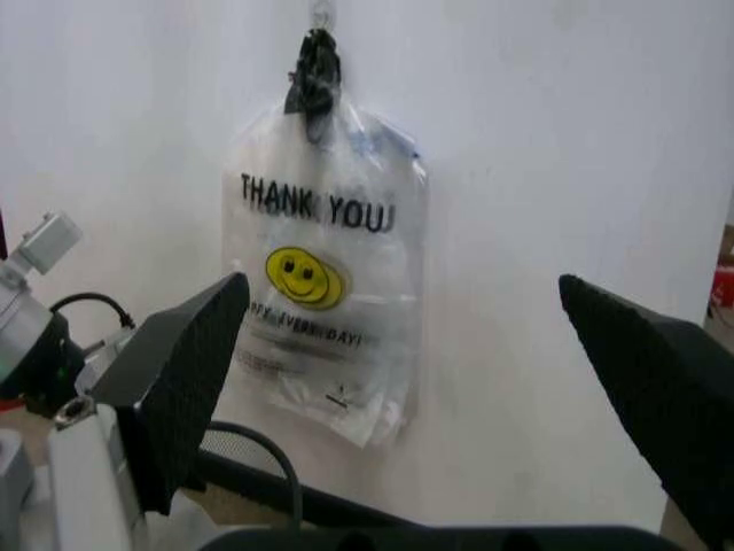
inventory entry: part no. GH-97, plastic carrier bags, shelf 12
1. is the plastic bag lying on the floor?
no, it's hanging up
2. How far back from the lens is the surface at (x=326, y=122)? I need it in cm. Just the number.
53.1
3. Who's farther from the camera here, the surface at (x=525, y=119) or the garbage bag seen at (x=326, y=287)?
garbage bag seen at (x=326, y=287)
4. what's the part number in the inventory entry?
the part number is GH-97.
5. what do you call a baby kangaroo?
a joey
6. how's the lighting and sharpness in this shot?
kinda dim and a bit soft
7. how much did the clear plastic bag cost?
i can't tell what the bag cost from a photo.
8. Estimate depth: the surface at (x=102, y=186). I need it in cm. Just the number.
71.9
9. What depth does the camera see the surface at (x=564, y=219) at? I need it in cm. Just the number.
47.8
